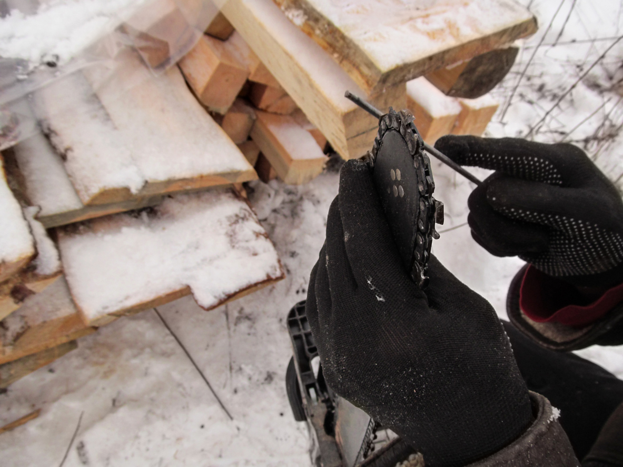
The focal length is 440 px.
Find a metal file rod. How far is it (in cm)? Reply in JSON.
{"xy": [426, 146], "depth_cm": 27.2}
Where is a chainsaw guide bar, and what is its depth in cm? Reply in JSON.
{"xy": [405, 190], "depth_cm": 22.3}
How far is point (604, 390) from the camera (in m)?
0.361
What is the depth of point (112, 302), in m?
0.382
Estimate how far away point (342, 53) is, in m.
0.341
